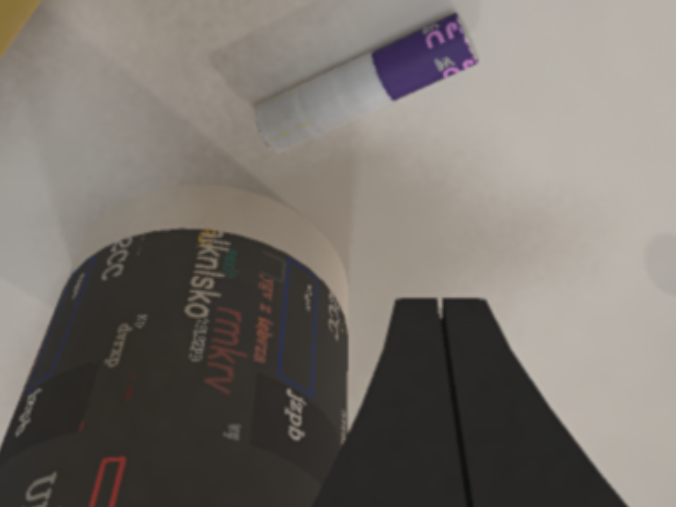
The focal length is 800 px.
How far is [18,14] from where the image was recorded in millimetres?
102

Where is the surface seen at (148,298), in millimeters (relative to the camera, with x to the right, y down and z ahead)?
(-35, 8, 152)

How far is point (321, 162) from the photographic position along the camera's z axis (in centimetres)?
17.3

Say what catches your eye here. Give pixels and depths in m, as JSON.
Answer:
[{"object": "battery", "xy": [367, 83], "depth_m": 0.148}, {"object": "bottle", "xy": [168, 414], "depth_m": 0.133}]

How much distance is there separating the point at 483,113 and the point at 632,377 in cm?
9.8

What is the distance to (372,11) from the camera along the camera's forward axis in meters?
0.15

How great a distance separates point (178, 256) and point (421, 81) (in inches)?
2.31

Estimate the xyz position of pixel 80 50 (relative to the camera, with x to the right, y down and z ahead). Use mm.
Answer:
(-50, -40, 155)

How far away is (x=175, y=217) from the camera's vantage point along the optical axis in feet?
0.56

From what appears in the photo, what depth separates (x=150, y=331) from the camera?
14.5cm

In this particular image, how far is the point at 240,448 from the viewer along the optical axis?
0.434 feet

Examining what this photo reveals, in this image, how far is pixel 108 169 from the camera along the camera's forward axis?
0.574ft

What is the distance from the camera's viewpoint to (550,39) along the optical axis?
0.15 m

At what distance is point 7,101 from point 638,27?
0.13 meters
